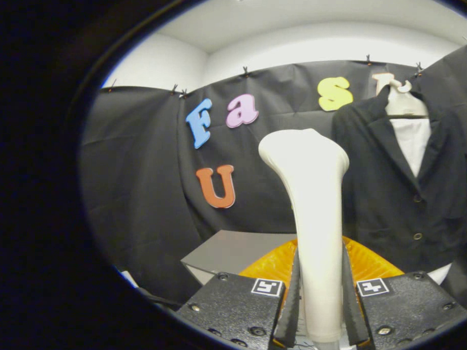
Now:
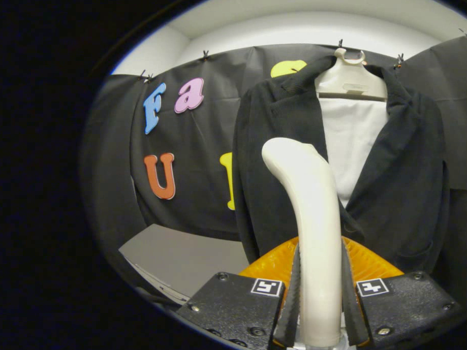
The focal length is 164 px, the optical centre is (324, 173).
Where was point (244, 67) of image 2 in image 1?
[291, 84]
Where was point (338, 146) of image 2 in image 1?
[406, 149]
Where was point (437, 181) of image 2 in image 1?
[462, 166]
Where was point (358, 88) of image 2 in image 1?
[411, 111]
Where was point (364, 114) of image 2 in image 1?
[417, 128]
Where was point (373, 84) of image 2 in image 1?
[418, 106]
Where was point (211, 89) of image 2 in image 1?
[263, 104]
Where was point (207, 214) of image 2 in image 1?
[273, 219]
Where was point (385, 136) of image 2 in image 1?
[432, 141]
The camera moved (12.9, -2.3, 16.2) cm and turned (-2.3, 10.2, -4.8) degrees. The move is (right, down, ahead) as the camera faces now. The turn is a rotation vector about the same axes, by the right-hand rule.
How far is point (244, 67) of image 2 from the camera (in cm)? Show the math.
Same point in image 1: (291, 84)
Lens distortion: too large to triangulate
Depth by eye ≈ 57.4 cm
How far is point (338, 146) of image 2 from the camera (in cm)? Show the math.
Same point in image 1: (406, 149)
Lens distortion: too large to triangulate
Depth by eye ≈ 24.6 cm
